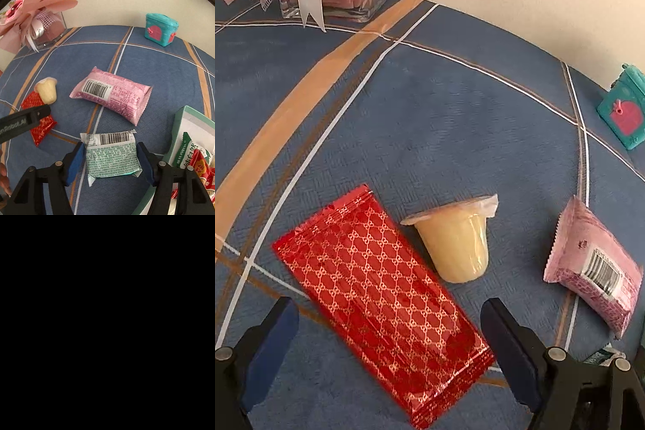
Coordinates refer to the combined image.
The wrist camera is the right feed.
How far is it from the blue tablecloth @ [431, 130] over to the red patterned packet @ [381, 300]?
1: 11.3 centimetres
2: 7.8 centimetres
1
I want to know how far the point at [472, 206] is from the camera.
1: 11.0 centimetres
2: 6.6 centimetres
1
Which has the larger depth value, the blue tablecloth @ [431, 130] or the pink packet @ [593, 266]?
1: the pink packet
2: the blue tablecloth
2
